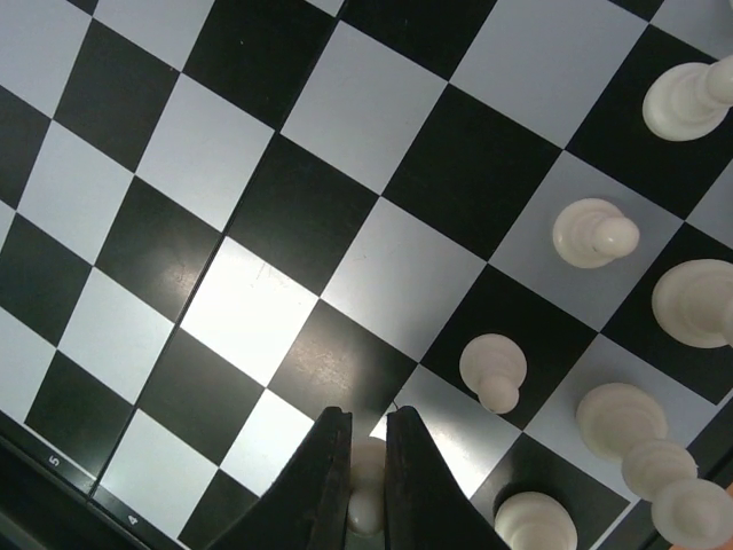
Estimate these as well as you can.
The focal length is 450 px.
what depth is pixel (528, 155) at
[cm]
10.6 cm
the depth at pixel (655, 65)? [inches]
3.9 in
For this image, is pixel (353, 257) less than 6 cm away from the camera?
no
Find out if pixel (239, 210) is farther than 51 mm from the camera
yes
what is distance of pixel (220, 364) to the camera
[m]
0.130 m
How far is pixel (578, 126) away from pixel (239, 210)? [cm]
8.8 cm
